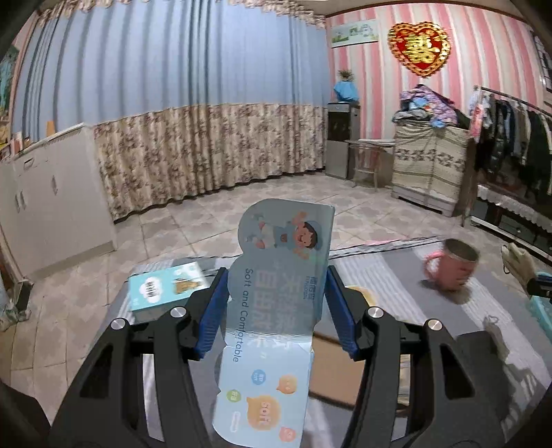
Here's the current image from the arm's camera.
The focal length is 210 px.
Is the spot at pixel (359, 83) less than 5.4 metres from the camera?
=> yes
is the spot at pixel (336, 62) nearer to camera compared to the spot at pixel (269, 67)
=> no
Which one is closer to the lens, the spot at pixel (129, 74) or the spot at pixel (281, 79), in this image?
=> The spot at pixel (129, 74), by the look of it.
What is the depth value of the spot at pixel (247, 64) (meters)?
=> About 1.90 metres from the camera.
